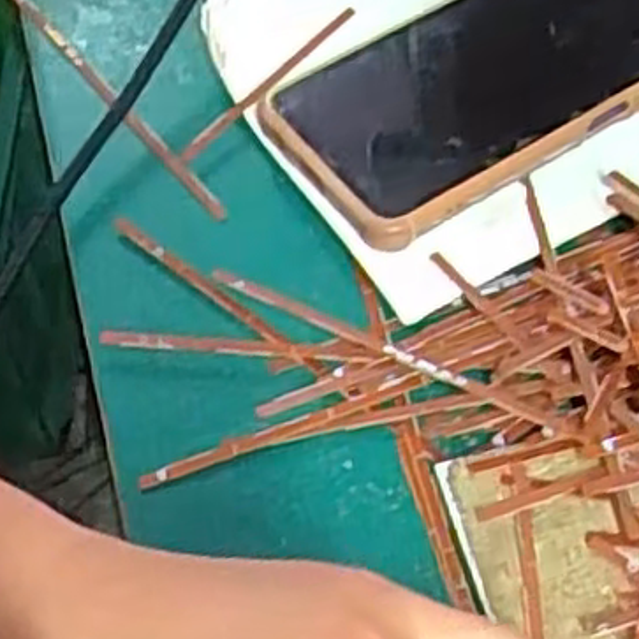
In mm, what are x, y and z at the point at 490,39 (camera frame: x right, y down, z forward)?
(58, -95, 406)

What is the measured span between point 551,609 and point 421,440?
6.3 cm

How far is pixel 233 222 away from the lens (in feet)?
1.293

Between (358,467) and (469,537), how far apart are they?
0.130 ft

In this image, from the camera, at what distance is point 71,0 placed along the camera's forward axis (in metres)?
0.457

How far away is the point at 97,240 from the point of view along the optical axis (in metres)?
0.390

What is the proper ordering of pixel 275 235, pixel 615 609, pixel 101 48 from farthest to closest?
pixel 101 48 > pixel 275 235 > pixel 615 609

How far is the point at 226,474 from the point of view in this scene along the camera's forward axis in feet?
1.111

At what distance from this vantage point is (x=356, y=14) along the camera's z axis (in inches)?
17.17

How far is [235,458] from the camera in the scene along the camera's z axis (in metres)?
0.340

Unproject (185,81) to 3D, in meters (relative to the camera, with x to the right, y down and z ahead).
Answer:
(-0.049, -0.087, 0.433)

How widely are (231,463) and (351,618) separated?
10.9cm

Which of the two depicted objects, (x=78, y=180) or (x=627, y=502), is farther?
(x=78, y=180)

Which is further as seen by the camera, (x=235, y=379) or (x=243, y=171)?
(x=243, y=171)

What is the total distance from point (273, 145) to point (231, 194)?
0.072 ft

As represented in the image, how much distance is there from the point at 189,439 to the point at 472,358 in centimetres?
8.8

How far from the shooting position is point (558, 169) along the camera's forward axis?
384 millimetres

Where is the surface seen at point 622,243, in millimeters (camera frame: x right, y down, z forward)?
(94, -23, 368)

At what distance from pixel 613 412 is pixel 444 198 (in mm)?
88

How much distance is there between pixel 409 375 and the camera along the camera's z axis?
347 mm

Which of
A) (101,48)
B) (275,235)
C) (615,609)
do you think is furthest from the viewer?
(101,48)

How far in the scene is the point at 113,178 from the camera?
0.399 m

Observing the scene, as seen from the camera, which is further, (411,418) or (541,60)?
(541,60)
